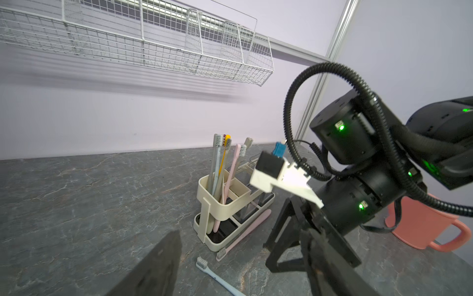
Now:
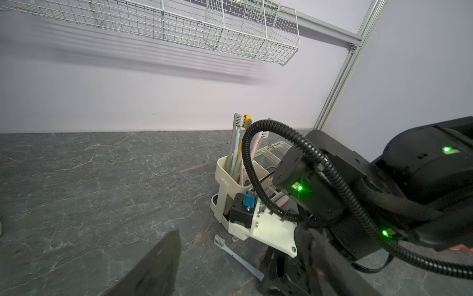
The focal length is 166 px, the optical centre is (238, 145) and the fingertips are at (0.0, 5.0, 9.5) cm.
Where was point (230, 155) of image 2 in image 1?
[212, 173]
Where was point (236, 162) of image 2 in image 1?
[217, 180]
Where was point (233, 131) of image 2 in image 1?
[214, 151]
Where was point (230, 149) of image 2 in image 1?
[211, 168]
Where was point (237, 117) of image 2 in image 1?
[217, 137]
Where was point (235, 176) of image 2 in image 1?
[217, 195]
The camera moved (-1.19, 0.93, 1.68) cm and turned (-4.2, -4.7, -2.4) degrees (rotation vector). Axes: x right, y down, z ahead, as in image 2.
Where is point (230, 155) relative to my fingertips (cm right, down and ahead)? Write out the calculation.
Same point in image 1: (212, 173)
Lens distortion: small
Corrected for the turn = (212, 173) rotated by (4.2, 4.7, 2.4) degrees = (225, 160)
Shift in x = 225 − 230 = -5 px, too small to triangulate
Estimated depth ≈ 31.6 cm
Right of the camera ≈ -1.4 cm
Down from the camera ≈ 1.6 cm
From the fingertips = (right, down, depth) − fingertips = (-1.4, 1.6, 31.6) − (0.0, 5.0, 9.5) = (-1.4, -3.4, 22.1) cm
Is that point where the fingertips would close? no
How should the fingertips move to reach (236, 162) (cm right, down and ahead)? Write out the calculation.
Same point in image 1: (217, 180)
Lens distortion: small
Corrected for the turn = (217, 180) rotated by (4.2, 4.7, 2.4) degrees = (230, 167)
Shift in x = 230 − 236 = -6 px, too small to triangulate
Estimated depth ≈ 32.0 cm
Right of the camera ≈ -0.4 cm
Down from the camera ≈ 3.0 cm
From the fingertips = (right, down, depth) − fingertips = (-0.4, 3.0, 32.0) − (0.0, 5.0, 9.5) = (-0.4, -2.0, 22.5) cm
Is that point where the fingertips would close? no
